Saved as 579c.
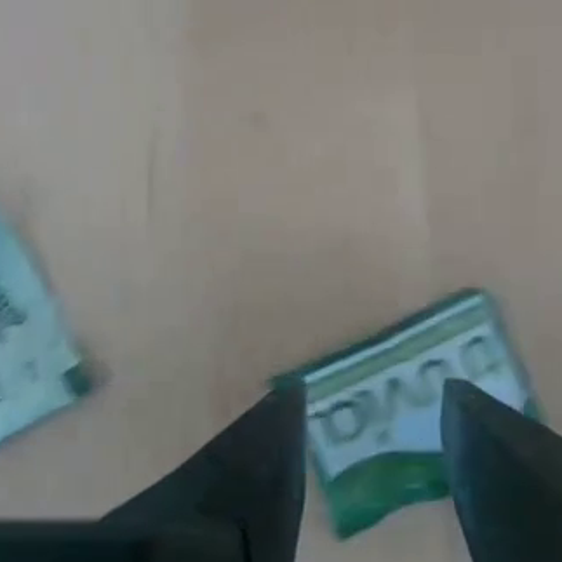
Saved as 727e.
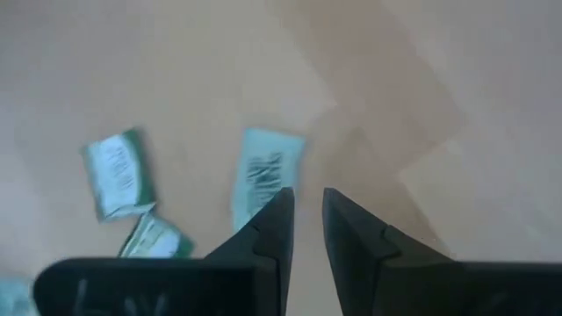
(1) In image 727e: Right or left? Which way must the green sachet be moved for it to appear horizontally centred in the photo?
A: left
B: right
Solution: B
